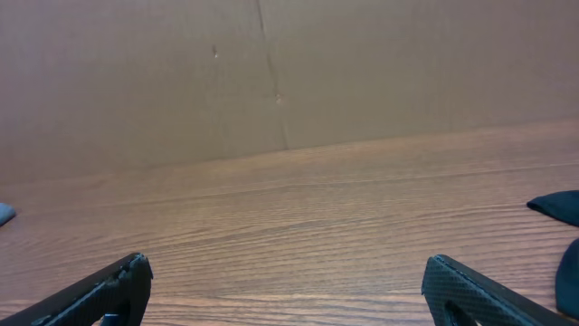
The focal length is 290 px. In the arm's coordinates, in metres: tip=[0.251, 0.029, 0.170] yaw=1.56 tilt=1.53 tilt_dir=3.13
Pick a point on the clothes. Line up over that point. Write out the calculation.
Clothes: at (564, 210)
Going straight down, the gripper lands: below the picture
Offset right in the picture: about 0.285 m
Offset up in the picture: about 0.200 m
Picture right, in the arm's axes = (cos(yaw), sin(yaw)) = (cos(1.56), sin(1.56)) = (0.011, 1.000)
Picture up, in the arm's axes = (-sin(yaw), cos(yaw)) = (-1.000, 0.011)
Move = offset right * picture right + offset up * picture up = 0.285 * (0.011, 1.000) + 0.200 * (-1.000, 0.011) = (-0.197, 0.287) m
New position = tip + move = (0.251, 0.029) + (-0.197, 0.287) = (0.054, 0.316) m
Distance to move = sqrt((-0.197)^2 + 0.287^2) = 0.348 m
Lined up to begin with (within 0.02 m)? 0.348 >= 0.02, so no
